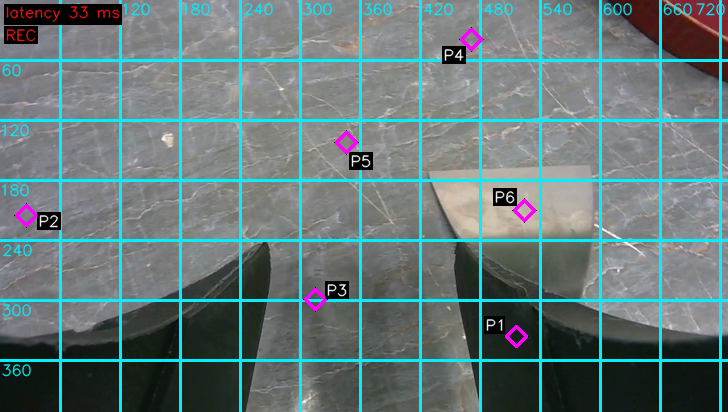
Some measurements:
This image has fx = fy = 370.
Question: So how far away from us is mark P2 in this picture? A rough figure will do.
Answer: 19 centimeters

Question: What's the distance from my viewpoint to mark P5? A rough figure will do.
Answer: 21 centimeters

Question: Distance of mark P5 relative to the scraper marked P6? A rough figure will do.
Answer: 10 centimeters

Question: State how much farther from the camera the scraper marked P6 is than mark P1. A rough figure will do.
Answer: 11 centimeters

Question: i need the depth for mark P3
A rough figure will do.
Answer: 18 centimeters

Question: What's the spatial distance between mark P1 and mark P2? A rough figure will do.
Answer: 24 centimeters

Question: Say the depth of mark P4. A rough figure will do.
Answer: 24 centimeters

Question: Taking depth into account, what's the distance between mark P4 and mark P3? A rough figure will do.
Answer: 19 centimeters

